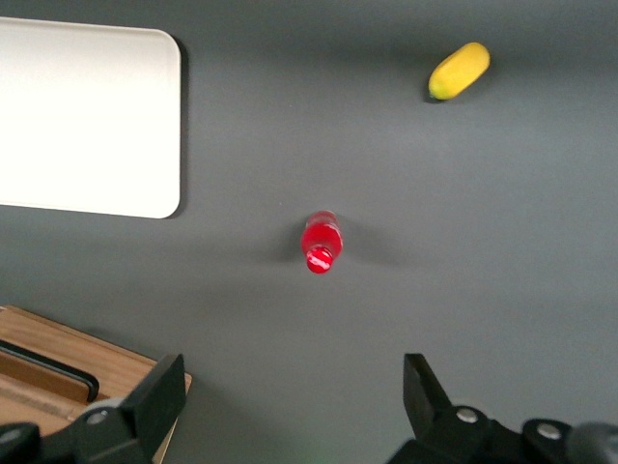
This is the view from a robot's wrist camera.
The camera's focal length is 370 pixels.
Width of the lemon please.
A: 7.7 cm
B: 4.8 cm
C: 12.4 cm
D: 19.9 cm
B
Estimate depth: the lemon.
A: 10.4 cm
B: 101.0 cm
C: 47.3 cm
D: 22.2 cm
C
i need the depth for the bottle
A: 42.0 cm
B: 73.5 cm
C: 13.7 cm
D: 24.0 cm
A
